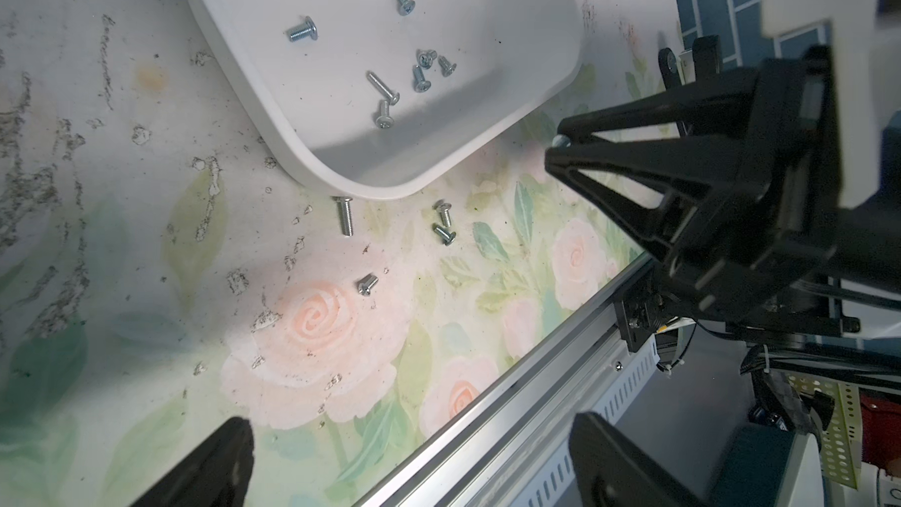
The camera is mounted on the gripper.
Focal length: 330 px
With the gripper as reference, the screw near (388, 93) sits to the left.
Aiming the end effector at the screw near (388, 93) requires, in the camera image, a move up.
The forward offset of the screw near (388, 93) from the gripper's fingertips along the tool axis is 17.7 cm.
